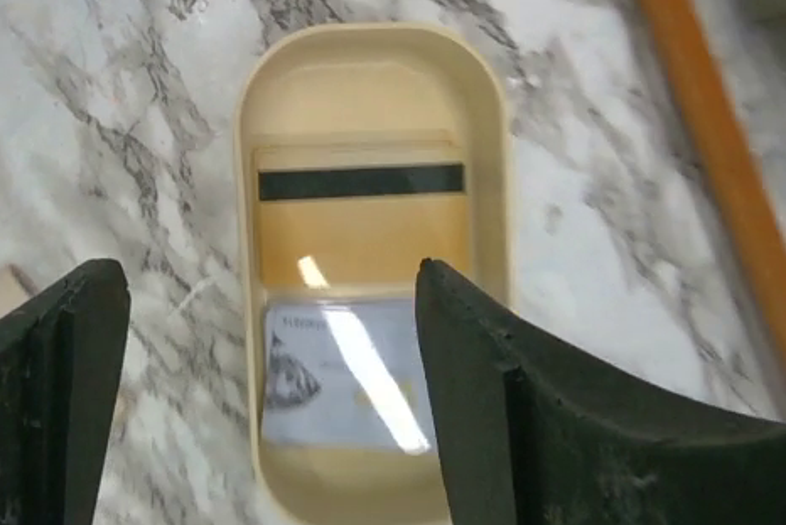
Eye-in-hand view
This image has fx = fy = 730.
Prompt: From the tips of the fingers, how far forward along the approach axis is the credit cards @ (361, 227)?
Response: roughly 3.8 inches

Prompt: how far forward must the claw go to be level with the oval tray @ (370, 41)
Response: roughly 5.9 inches

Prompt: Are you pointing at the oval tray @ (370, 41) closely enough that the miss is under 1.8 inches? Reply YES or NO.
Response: NO

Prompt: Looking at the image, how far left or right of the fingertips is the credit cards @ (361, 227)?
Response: right 1.3 inches

